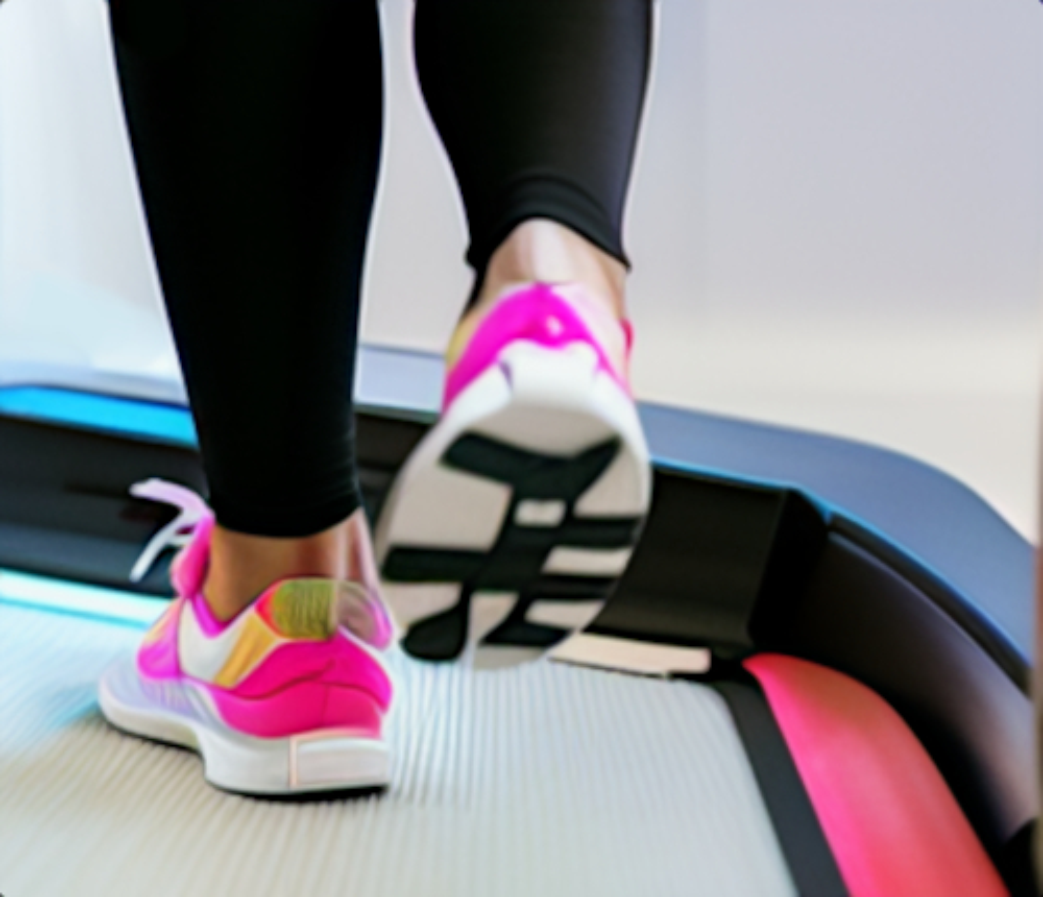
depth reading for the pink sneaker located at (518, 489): 795 mm
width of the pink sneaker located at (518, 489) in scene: 99 mm
